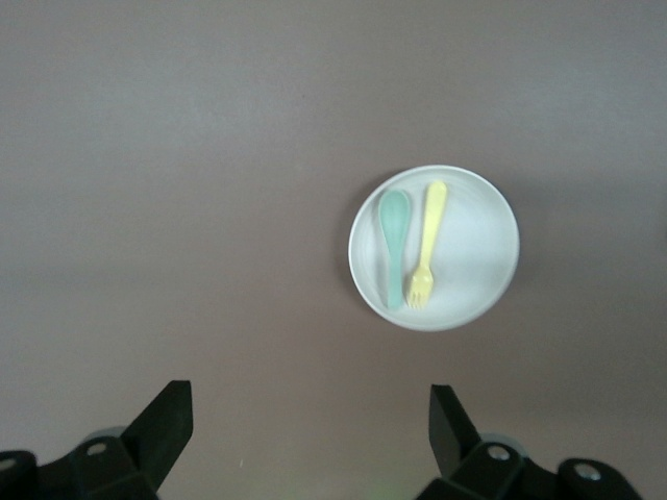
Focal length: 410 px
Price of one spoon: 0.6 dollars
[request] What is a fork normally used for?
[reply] A fork is used for picking up and eating food.
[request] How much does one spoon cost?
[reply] 0.6 dollars
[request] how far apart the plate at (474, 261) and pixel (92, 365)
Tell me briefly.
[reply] Straight-line distance, the plate at (474, 261) to pixel (92, 365): 52.2 cm.
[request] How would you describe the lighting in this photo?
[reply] The lighting is fairly dim and soft.
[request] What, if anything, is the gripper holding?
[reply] The gripper isn't holding anything.
